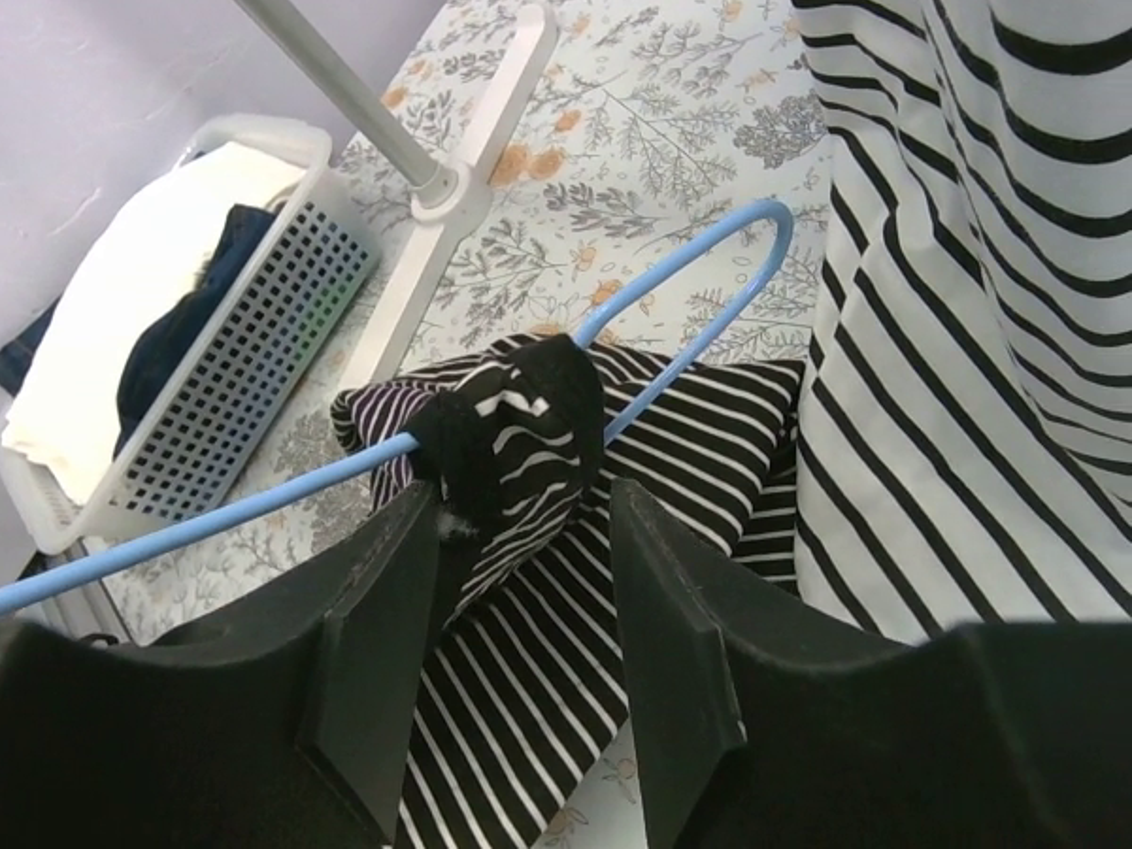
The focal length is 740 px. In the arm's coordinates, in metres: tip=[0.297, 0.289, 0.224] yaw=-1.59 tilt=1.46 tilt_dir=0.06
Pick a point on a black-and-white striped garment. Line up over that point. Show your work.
Black-and-white striped garment: pixel (966, 482)
Where the gripper would land: (809, 686)
Offset right in the image ≈ 0.077 m
Offset up in the image ≈ 0.058 m
Image right, in the arm's axes = (cos(yaw), sin(yaw)) = (cos(-1.59), sin(-1.59)) = (-0.019, -1.000)
Image up, in the arm's axes = (-sin(yaw), cos(yaw)) = (1.000, -0.019)
Move = offset right × image right + offset up × image up = 0.077 × (-0.019, -1.000) + 0.058 × (1.000, -0.019) = (0.057, -0.078) m
Goal = tip + move = (0.297, 0.289) + (0.057, -0.078) = (0.354, 0.211) m
Length of the move = √(0.057² + (-0.078)²) = 0.097 m
Already lined up (within 0.02 m)? 0.097 ≥ 0.02, so no
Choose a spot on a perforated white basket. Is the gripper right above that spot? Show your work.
Perforated white basket: pixel (182, 461)
Where the gripper would land: (809, 686)
Offset right in the image ≈ -0.385 m
Offset up in the image ≈ 0.182 m
Image right, in the arm's axes = (cos(yaw), sin(yaw)) = (cos(-1.59), sin(-1.59)) = (-0.019, -1.000)
Image up, in the arm's axes = (-sin(yaw), cos(yaw)) = (1.000, -0.019)
Move = offset right × image right + offset up × image up = -0.385 × (-0.019, -1.000) + 0.182 × (1.000, -0.019) = (0.189, 0.382) m
Goal = tip + move = (0.297, 0.289) + (0.189, 0.382) = (0.486, 0.671) m
Length of the move = √(0.189² + 0.382²) = 0.426 m
Lined up (within 0.02 m)? 0.426 ≥ 0.02, so no
